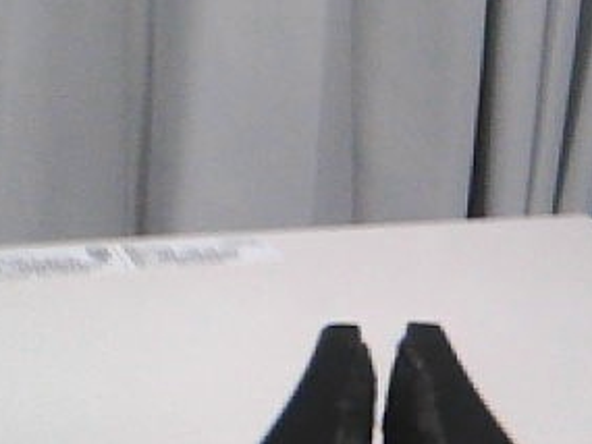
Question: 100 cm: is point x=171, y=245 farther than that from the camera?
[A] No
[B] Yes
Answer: A

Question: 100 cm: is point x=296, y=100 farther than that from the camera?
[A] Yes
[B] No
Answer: B

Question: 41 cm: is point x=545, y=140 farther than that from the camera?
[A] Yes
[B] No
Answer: A

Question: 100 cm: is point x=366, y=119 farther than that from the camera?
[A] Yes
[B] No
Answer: B

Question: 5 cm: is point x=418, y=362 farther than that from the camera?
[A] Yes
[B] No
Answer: A

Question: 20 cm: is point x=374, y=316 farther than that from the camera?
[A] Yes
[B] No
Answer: A

